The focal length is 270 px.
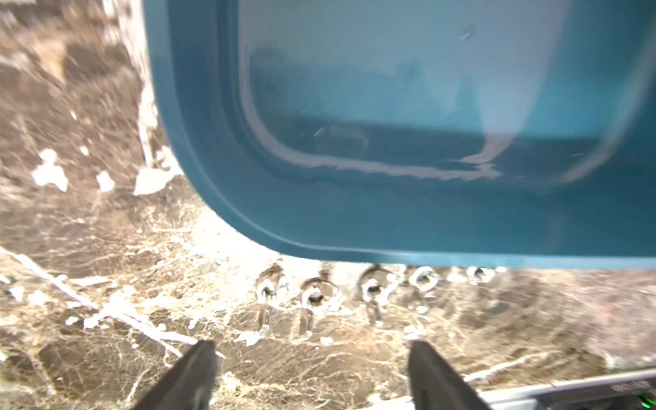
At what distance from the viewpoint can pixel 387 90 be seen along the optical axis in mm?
134

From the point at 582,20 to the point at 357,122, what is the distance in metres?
0.120

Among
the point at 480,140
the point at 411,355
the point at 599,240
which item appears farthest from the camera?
the point at 480,140

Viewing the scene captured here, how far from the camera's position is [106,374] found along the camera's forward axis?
0.170 m

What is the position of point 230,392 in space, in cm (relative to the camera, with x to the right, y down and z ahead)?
(-7.4, 13.2, 19.6)

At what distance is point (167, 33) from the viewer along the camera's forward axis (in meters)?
0.058

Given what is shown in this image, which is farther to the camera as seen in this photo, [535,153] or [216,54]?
[535,153]

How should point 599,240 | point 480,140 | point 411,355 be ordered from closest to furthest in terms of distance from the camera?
point 411,355 → point 599,240 → point 480,140

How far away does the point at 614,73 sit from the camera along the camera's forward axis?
0.507 feet

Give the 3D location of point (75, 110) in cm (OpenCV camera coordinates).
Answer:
(-11.6, -4.0, 11.4)

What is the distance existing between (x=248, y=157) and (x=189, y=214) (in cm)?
4.7

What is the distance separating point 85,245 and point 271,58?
13.6 centimetres

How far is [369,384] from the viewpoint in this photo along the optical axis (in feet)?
0.726

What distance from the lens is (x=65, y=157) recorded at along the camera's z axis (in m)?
0.120

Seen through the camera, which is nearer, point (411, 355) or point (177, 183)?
point (411, 355)

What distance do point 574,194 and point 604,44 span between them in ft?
0.241

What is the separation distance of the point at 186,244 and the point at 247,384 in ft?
0.388

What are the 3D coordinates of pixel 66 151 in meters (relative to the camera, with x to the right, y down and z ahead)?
(-0.125, -0.024, 0.119)

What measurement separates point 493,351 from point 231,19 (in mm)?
289

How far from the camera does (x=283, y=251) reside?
0.085 metres

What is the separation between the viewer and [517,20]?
5.27 inches

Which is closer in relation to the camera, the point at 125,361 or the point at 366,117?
the point at 366,117

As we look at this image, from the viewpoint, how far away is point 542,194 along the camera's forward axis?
0.539 ft
